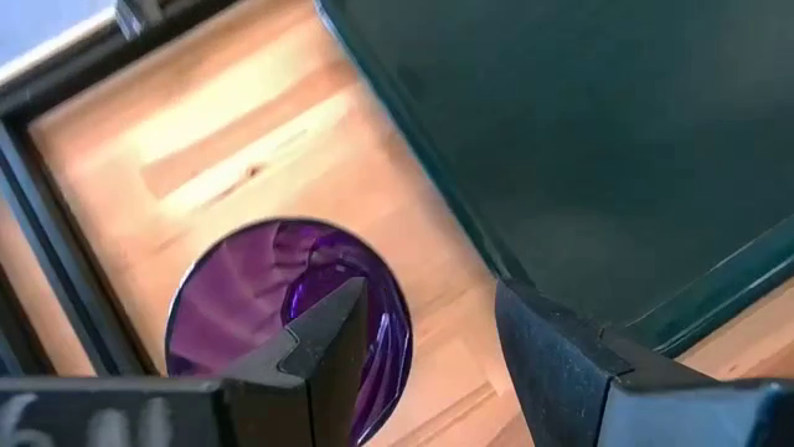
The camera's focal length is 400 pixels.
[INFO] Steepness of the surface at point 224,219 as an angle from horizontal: 0°
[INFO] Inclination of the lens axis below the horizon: 83°
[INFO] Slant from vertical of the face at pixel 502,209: 89°
